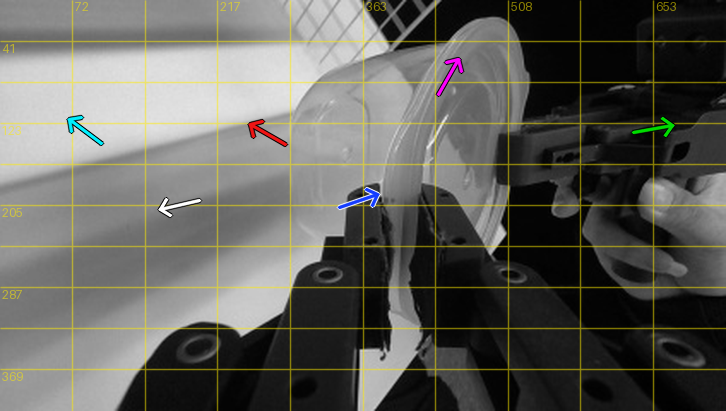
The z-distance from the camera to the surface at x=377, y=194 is 4.1 in.
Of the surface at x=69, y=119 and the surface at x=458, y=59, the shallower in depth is the surface at x=458, y=59.
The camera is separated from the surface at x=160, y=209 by 9.8 in.
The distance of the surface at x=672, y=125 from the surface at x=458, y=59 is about 4.5 in.
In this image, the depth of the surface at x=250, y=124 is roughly 12.3 in.
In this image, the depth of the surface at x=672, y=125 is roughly 6.2 in.
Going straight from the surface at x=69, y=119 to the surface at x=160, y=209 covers 2.9 in.
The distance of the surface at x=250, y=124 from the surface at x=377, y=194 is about 9.4 in.
